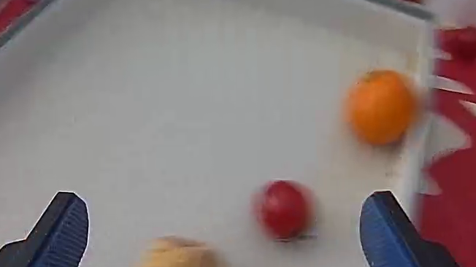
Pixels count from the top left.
### Is the shallow grey-white tray at x=160, y=60 supposed to come closer to the camera or go farther from the camera to get to the small red fruit at x=282, y=208?
Closer.

### Determine if the shallow grey-white tray at x=160, y=60 sits right or left of the small red fruit at x=282, y=208 in the picture.
Left.

### Which way, up or down in the image, would the shallow grey-white tray at x=160, y=60 have to slide to end up at the small red fruit at x=282, y=208?
Down.

### Fingers open to 40 mm. Is the small red fruit at x=282, y=208 too wide for them? Reply YES or NO.
NO.

